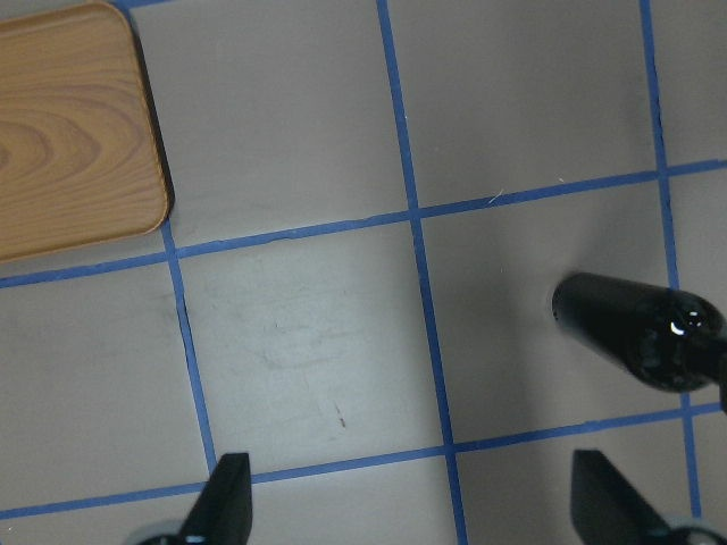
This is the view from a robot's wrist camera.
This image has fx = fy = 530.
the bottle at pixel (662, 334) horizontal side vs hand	right
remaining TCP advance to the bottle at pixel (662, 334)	183mm
